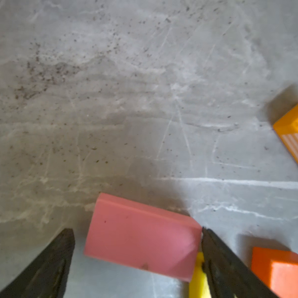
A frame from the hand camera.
How far are the tips of the gripper jaws from the pink bar @ x=138, y=242? Tell me briefly.

Estimated at 1.2 cm.

